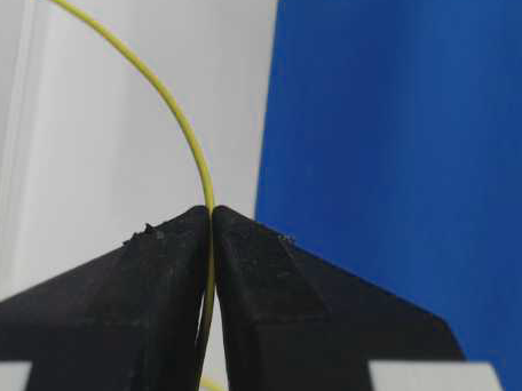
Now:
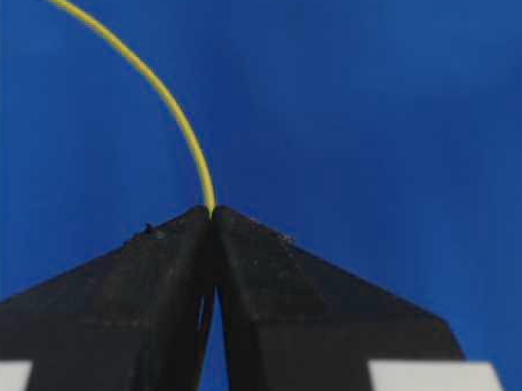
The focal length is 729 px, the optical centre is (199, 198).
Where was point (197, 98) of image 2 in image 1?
[497, 113]
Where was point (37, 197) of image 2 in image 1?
[307, 179]
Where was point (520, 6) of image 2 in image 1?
out of view
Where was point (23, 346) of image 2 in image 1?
on the gripper
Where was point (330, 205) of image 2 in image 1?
out of view
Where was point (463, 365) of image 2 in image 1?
on the gripper
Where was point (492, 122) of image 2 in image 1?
out of view
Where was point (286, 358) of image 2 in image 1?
on the gripper
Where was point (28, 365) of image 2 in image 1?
on the gripper
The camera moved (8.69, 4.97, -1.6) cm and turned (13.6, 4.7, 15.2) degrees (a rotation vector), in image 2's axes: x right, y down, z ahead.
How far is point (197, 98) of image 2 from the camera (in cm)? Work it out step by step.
Match in image 1: (497, 113)
Lens distortion: small
Corrected for the turn = (497, 113) rotated by (-13.6, -4.7, -15.2) degrees = (418, 220)
Shift in x = 418 - 197 = 221 px
Pixels from centre = 418 - 199 = 219 px
Depth = (focal length * move right - pixels from centre * move ahead) / shift = (729 * 8.69 - 219 * (-1.6)) / 221 = (6335.01 - (-350.4)) / 221 = 6685.41 / 221 = 30.3 cm
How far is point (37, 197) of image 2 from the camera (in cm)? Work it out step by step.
Match in image 1: (307, 179)
Lens distortion: small
Corrected for the turn = (307, 179) rotated by (-13.6, -4.7, -15.2) degrees = (263, 331)
Shift in x = 263 - 37 = 226 px
Pixels from centre = 263 - 199 = 64 px
Depth = (focal length * move right - pixels from centre * move ahead) / shift = (729 * 8.69 - 64 * (-1.6)) / 226 = (6335.01 - (-102.4)) / 226 = 6437.41 / 226 = 28.5 cm
